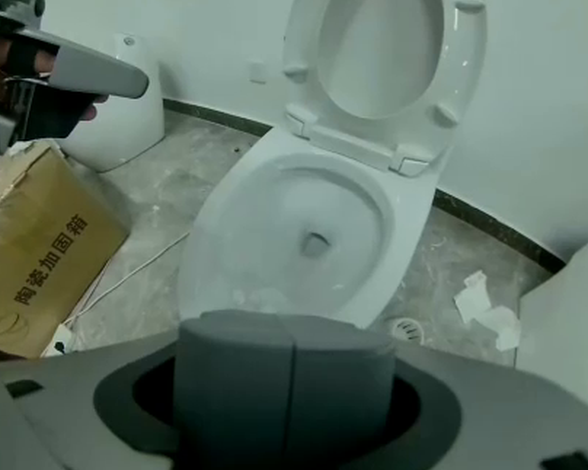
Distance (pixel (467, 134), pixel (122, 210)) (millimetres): 1353
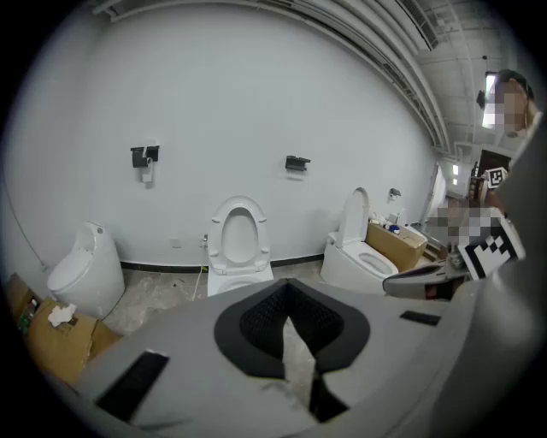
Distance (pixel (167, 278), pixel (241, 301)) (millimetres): 1343
